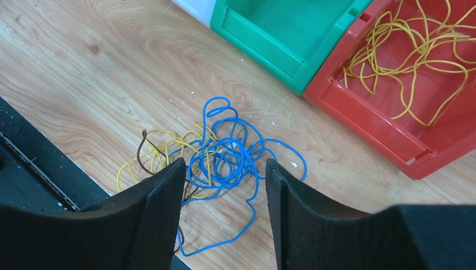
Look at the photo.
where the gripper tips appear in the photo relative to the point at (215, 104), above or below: Below.
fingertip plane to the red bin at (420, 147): 1.3 in.
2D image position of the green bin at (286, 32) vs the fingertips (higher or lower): Higher.
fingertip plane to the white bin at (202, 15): 6.9 in.
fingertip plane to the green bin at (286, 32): 7.2 in.
